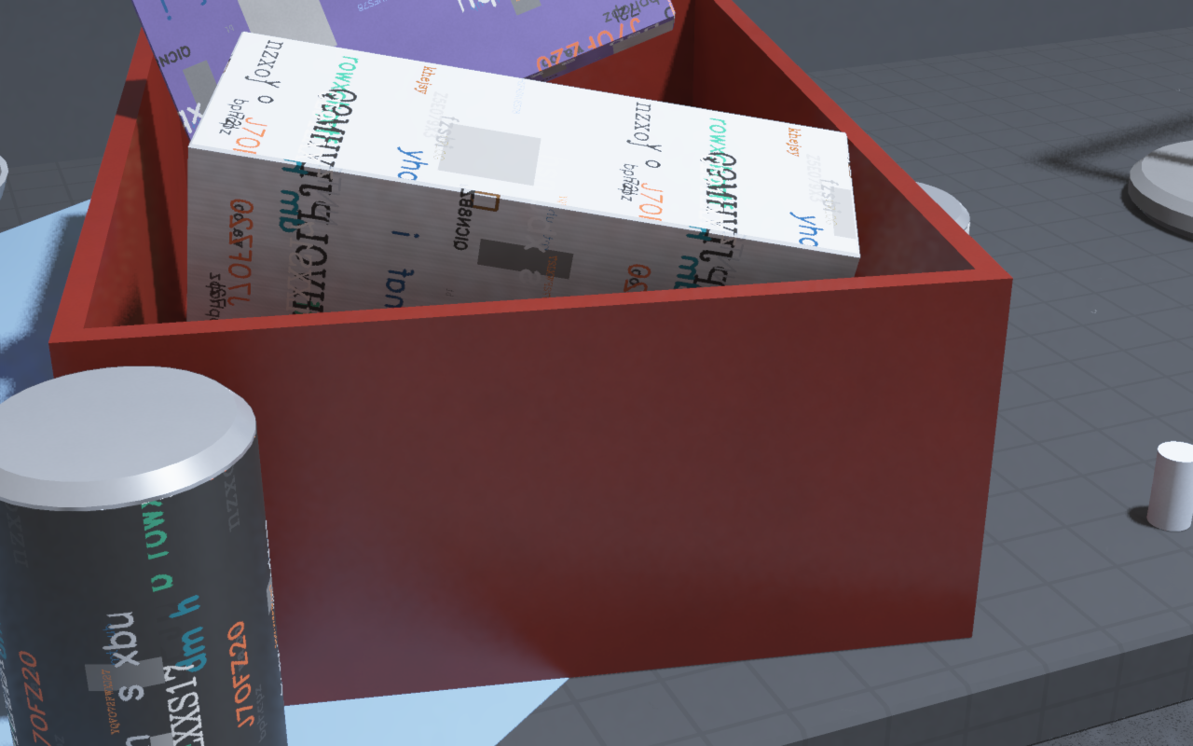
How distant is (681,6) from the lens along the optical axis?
2.650 ft

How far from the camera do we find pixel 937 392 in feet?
1.594

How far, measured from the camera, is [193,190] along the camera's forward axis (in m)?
0.481

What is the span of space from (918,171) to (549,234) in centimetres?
48.5

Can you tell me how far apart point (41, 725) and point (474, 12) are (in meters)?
0.298

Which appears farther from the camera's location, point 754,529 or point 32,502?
point 754,529

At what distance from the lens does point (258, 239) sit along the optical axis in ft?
1.609

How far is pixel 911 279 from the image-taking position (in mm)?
473

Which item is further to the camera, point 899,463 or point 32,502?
point 899,463

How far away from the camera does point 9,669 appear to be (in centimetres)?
39.4

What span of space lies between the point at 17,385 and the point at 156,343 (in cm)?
27.4

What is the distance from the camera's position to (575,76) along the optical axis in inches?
32.04

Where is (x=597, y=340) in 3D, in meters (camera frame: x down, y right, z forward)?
(-0.009, 0.000, 0.461)

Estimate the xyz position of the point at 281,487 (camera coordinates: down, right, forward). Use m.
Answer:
(0.031, -0.086, 0.464)

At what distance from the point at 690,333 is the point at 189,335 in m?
0.133

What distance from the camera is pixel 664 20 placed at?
1.934ft

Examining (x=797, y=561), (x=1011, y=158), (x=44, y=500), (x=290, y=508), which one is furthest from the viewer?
(x=1011, y=158)
